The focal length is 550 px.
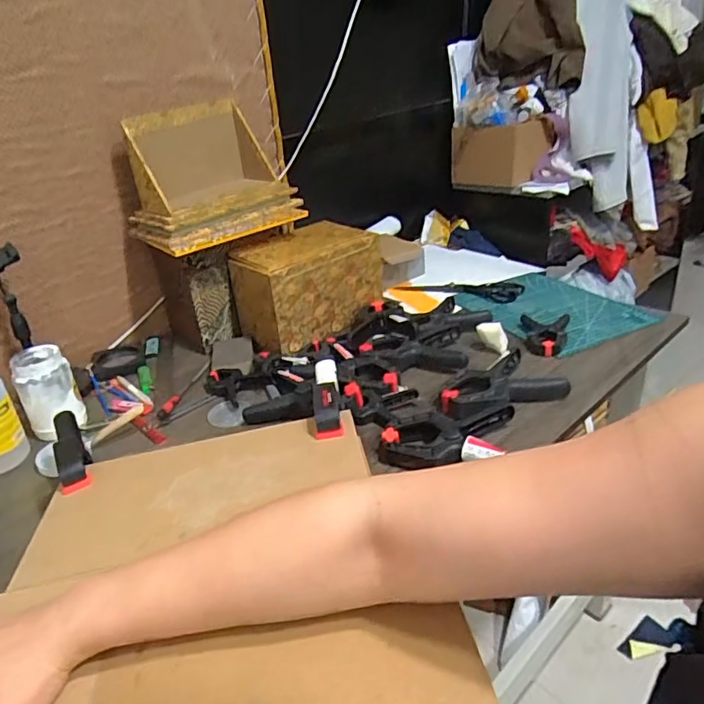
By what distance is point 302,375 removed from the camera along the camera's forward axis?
33.07 inches

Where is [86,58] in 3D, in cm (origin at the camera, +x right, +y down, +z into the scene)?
(-42.9, -47.2, 84.9)

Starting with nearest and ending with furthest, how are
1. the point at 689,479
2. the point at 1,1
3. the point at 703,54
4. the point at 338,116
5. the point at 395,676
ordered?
the point at 689,479, the point at 395,676, the point at 1,1, the point at 338,116, the point at 703,54

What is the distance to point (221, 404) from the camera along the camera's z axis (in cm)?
82.8

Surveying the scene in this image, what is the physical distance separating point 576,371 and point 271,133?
0.726m

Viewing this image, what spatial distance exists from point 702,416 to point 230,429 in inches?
24.41

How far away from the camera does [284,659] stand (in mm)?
374

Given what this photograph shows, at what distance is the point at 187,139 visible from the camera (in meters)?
0.926

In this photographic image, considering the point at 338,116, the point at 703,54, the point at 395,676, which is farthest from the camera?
the point at 703,54

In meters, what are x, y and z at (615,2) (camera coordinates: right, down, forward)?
(0.663, -0.891, 1.466)

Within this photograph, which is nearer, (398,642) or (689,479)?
(689,479)

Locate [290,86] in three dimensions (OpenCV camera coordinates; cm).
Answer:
(-13.6, -57.0, 117.1)

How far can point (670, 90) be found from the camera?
1.570m

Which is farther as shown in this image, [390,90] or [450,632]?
[390,90]

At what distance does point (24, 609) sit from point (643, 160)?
1.792 m

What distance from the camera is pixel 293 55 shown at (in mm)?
1168

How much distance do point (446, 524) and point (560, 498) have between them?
0.226 ft

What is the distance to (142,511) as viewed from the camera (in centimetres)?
52.4

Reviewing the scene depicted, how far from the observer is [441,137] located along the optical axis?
5.389ft

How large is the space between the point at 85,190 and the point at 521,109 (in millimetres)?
1117

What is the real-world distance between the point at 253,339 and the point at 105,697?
655mm

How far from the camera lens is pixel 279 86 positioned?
3.738ft

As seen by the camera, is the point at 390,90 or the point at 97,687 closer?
the point at 97,687
